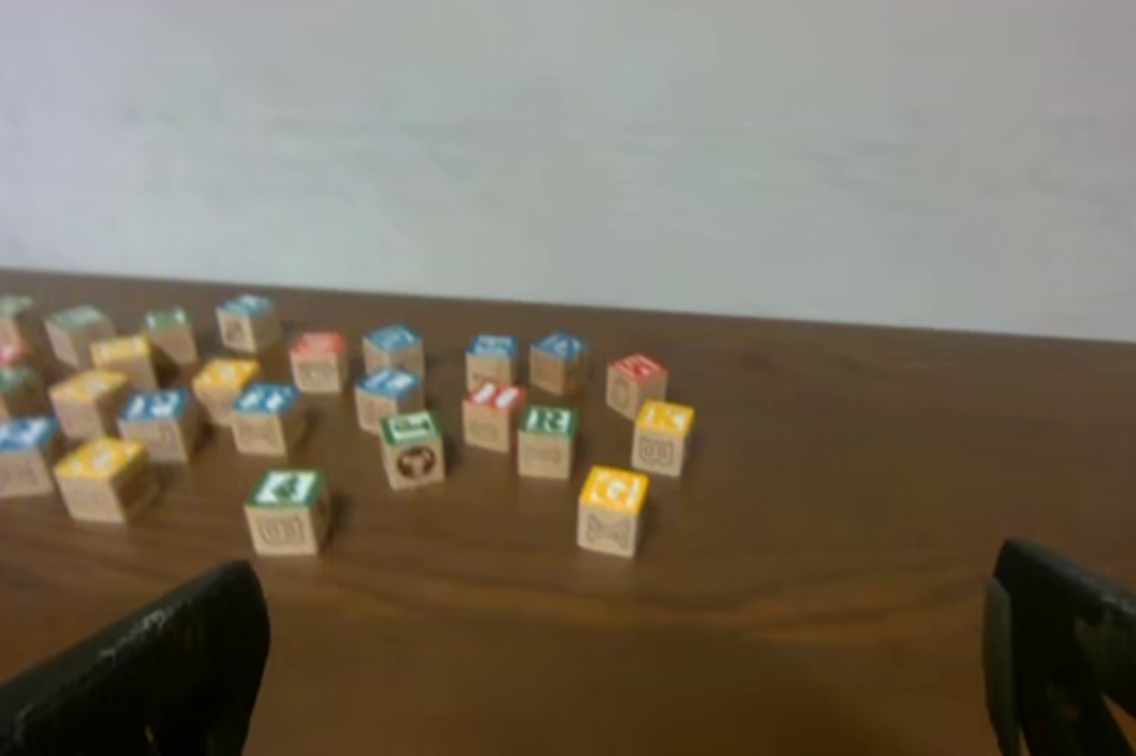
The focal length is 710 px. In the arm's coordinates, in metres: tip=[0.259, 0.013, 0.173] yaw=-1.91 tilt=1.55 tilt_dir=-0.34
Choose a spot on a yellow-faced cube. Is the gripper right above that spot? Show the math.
Yellow-faced cube: pixel (615, 489)
Where the gripper would land: below the image
Error right in the image: about 0.007 m
Error up in the image: about 0.222 m
Image right, in the arm's axes = (cos(yaw), sin(yaw)) = (cos(-1.91), sin(-1.91)) = (-0.333, -0.943)
Image up, in the arm's axes = (-sin(yaw), cos(yaw)) = (0.943, -0.333)
Move = error right * image right + error up * image up = 0.007 * (-0.333, -0.943) + 0.222 * (0.943, -0.333) = (0.207, -0.081) m
New position = tip + move = (0.259, 0.013) + (0.207, -0.081) = (0.466, -0.068) m
Length of the move = sqrt(0.207^2 + (-0.081)^2) = 0.222 m
Lined up (within 0.02 m)? 0.222 >= 0.02, so no
